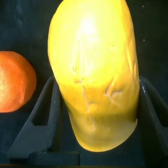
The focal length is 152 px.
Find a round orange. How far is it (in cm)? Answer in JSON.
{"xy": [1, 81], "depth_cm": 15.9}
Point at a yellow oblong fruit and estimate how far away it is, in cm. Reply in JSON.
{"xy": [92, 70], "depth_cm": 9.0}
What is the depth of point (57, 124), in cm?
9.2
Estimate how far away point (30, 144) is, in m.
0.078
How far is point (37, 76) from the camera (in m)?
0.210
